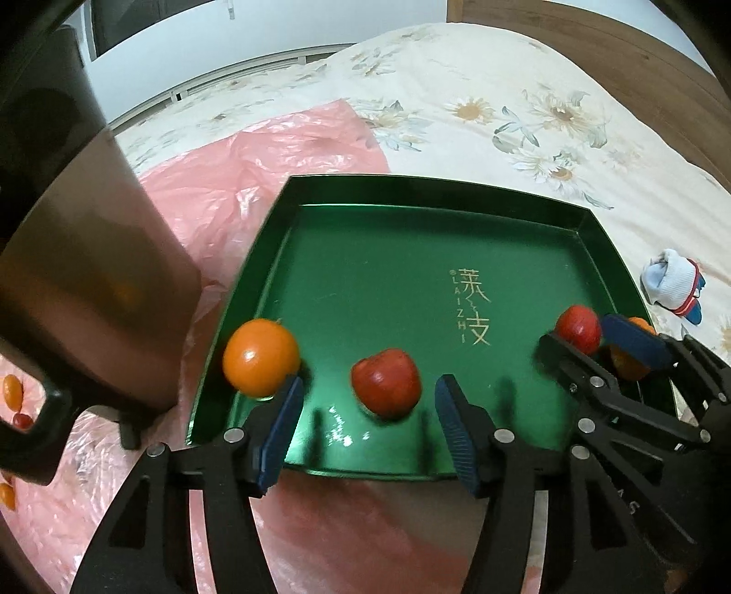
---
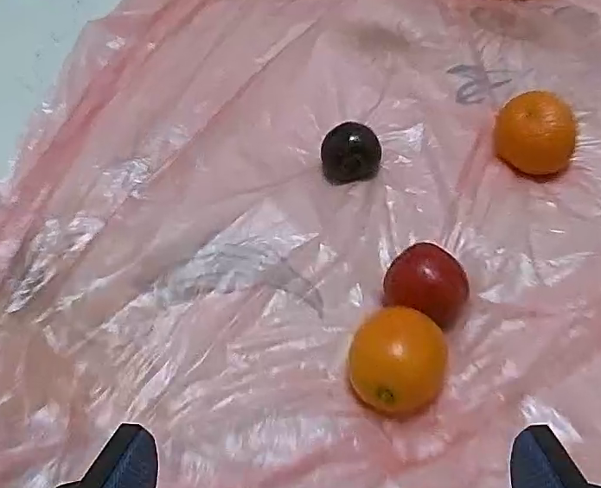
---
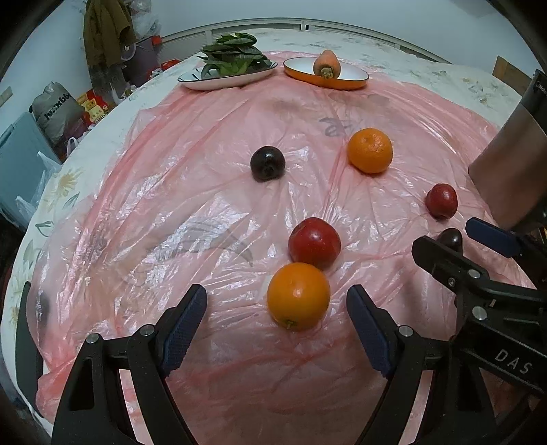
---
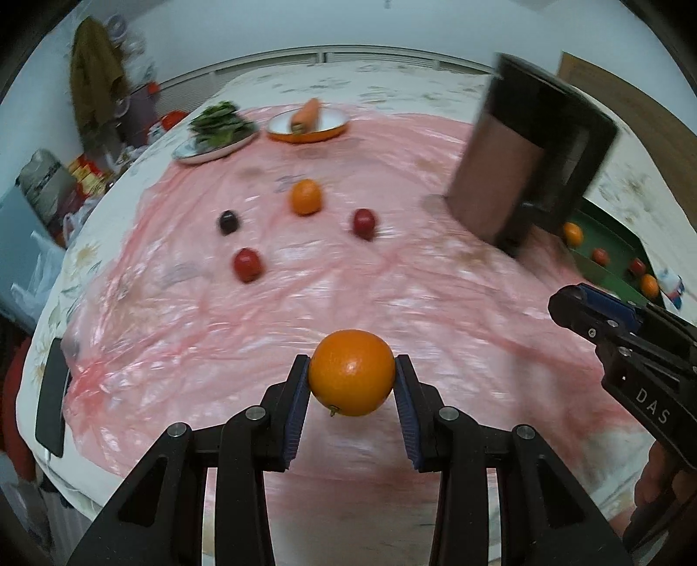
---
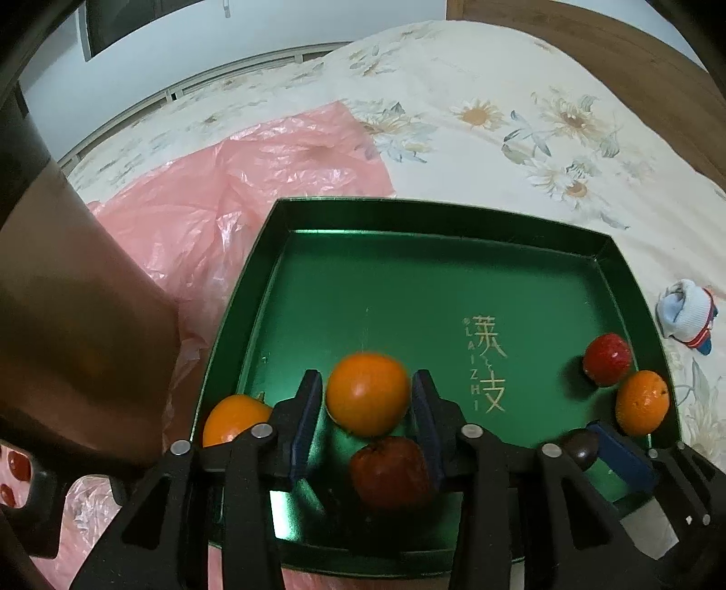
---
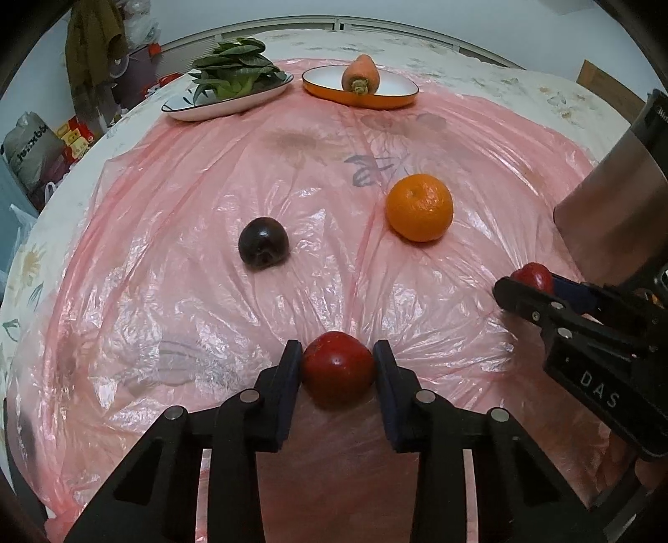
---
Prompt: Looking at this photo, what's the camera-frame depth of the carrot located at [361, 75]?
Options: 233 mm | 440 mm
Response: 233 mm

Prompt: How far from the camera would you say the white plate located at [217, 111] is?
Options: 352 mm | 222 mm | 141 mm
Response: 222 mm

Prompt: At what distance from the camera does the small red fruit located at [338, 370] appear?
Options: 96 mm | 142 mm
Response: 96 mm

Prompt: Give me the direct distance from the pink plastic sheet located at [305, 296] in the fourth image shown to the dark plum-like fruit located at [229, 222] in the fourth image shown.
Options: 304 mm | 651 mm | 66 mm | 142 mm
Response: 142 mm

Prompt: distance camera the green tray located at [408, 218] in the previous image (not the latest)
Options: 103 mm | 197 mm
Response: 197 mm

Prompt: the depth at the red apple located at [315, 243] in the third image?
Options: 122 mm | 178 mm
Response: 122 mm

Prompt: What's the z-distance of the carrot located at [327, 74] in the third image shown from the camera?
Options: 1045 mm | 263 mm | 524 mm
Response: 263 mm

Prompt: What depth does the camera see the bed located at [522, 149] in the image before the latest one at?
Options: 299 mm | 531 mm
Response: 299 mm

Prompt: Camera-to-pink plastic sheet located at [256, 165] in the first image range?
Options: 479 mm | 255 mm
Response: 255 mm

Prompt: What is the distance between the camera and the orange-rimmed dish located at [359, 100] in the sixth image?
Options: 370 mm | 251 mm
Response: 251 mm

